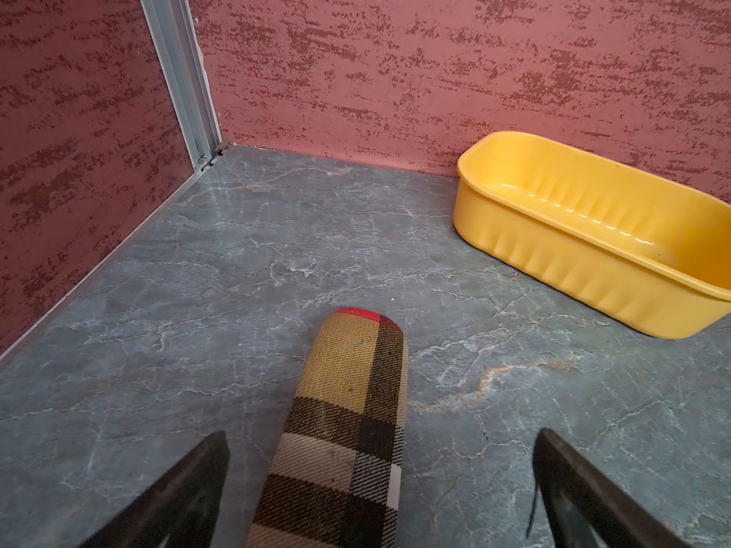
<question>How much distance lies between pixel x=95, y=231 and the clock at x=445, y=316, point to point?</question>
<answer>I don't see the clock anywhere in the frame.</answer>
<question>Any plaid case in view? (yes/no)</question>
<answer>Yes</answer>
